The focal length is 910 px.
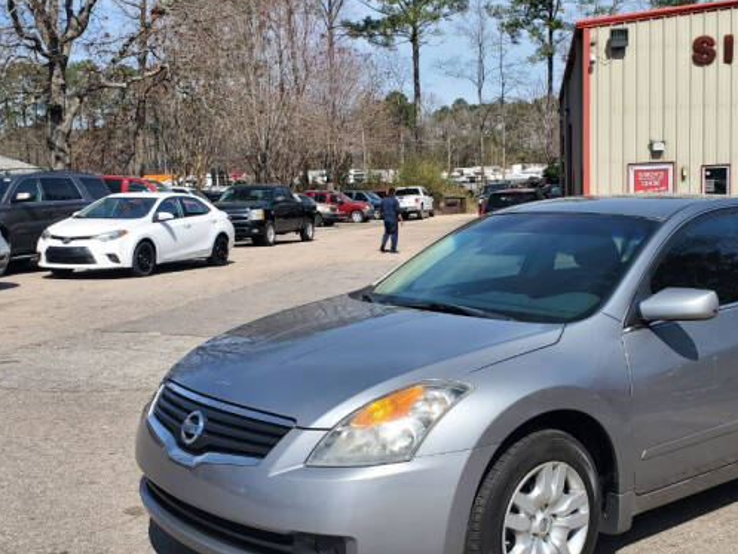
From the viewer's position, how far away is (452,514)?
3.14 m

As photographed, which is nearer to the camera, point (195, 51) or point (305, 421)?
point (305, 421)

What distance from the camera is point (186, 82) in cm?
3255

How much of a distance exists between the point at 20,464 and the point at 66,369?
2798 mm

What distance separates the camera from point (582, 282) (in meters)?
4.04

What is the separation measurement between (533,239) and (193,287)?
10.7 m

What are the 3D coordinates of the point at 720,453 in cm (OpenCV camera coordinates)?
(160, 81, 403)

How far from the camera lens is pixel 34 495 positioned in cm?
486

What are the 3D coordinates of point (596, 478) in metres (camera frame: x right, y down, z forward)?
(0.90, 0.80, 3.56)

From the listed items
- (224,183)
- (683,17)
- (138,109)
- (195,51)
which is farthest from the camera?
(224,183)

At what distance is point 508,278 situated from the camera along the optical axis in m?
4.39

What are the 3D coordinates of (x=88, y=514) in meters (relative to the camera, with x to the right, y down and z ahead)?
(-1.36, 1.16, 4.59)

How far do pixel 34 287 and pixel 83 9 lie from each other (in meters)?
19.3

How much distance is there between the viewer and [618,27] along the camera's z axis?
2135cm

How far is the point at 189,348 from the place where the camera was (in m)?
8.94

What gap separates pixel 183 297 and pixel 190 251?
4.57m

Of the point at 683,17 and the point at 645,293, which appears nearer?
the point at 645,293

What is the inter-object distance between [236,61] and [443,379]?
37.2 meters

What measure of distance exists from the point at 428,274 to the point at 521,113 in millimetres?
67916

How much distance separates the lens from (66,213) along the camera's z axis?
17831 millimetres

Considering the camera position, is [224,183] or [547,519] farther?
[224,183]

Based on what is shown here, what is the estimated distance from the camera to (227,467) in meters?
3.30

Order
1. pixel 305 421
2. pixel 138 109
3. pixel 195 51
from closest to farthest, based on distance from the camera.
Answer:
1. pixel 305 421
2. pixel 195 51
3. pixel 138 109
